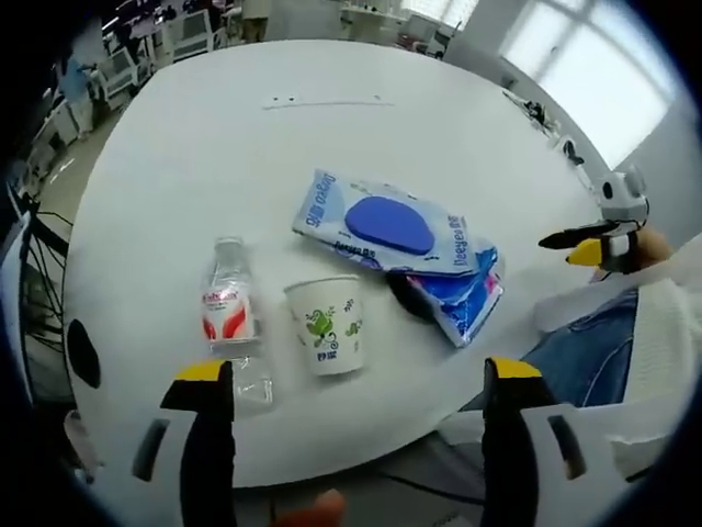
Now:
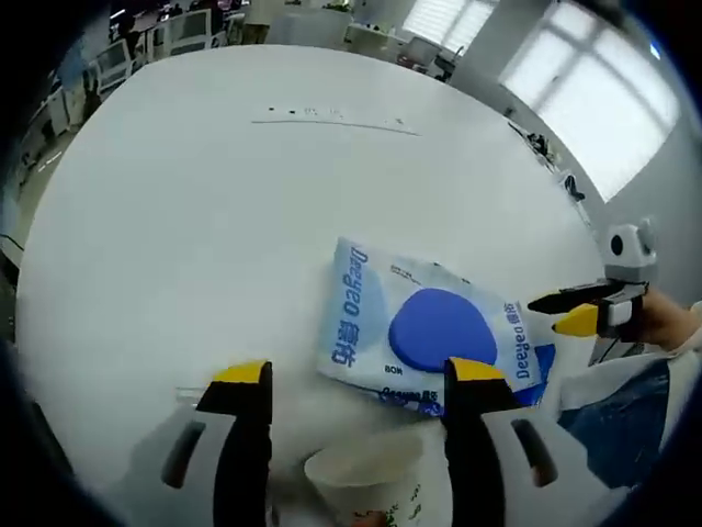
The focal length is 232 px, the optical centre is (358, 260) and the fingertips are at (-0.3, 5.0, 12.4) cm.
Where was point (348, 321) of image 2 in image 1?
[318, 205]
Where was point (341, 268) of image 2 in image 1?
[316, 182]
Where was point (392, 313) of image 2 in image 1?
[348, 206]
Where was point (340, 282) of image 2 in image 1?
[314, 187]
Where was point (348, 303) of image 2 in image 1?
[318, 197]
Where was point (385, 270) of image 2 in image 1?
[346, 185]
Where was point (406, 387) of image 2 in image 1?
[352, 244]
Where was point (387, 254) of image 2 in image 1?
[350, 178]
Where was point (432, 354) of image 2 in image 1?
[374, 231]
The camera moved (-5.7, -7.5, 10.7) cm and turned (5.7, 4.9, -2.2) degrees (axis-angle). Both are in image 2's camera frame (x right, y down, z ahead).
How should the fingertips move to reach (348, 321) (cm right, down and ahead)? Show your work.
Same point in image 1: (318, 205)
Lens distortion: small
Corrected for the turn = (318, 205) rotated by (-5.7, -4.9, 2.2) degrees = (300, 226)
Disparity in y = 226 − 321 = -95 px
Pixels from centre = 226 − 260 = -34 px
Depth = (focal length × move down − pixels from centre × move ahead) / disparity = (232 × (-7.5) − (-34) × 10.7) / (-95) = (-1740 − (-363.8)) / (-95) = -1376.2 / (-95) = 14.5 cm
Right of the camera = (x − centre x) × depth / focal length = (348 − 358) × 14.5 / 232 = -0.6 cm
Down from the camera = (y − centre y) × depth / focal length = (321 − 260) × 14.5 / 232 = 3.8 cm
Offset = (right, down, depth) − fingertips = (-0.6, 3.8, 14.5) − (-0.3, 5.0, 12.4) = (-0.3, -1.2, 2.1) cm
Would closing now pinch that exact spot? no
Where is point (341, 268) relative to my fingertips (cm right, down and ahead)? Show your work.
Same point in image 1: (316, 182)
Lens distortion: too large to triangulate
Estimated depth ≈ 15.7 cm
Right of the camera = (x − centre x) × depth / focal length = (341 − 358) × 15.7 / 232 = -1.2 cm
Down from the camera = (y − centre y) × depth / focal length = (268 − 260) × 15.7 / 232 = 0.5 cm
Offset = (right, down, depth) − fingertips = (-1.2, 0.5, 15.7) − (-0.3, 5.0, 12.4) = (-0.9, -4.5, 3.3) cm
Would closing now pinch that exact spot? no
